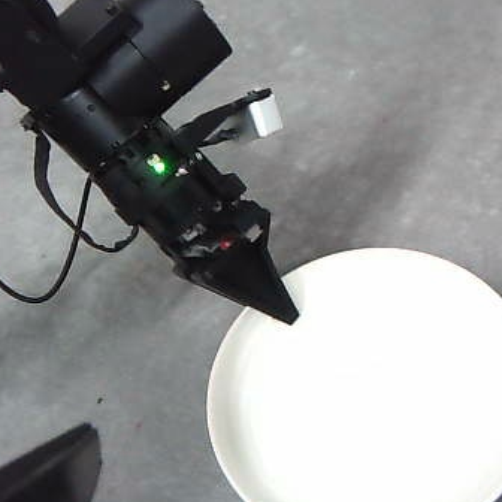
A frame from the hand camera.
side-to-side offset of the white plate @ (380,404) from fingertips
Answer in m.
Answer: 0.022 right
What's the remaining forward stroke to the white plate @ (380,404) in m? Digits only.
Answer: 0.277
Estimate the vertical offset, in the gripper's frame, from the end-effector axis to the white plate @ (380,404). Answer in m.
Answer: 0.161 down
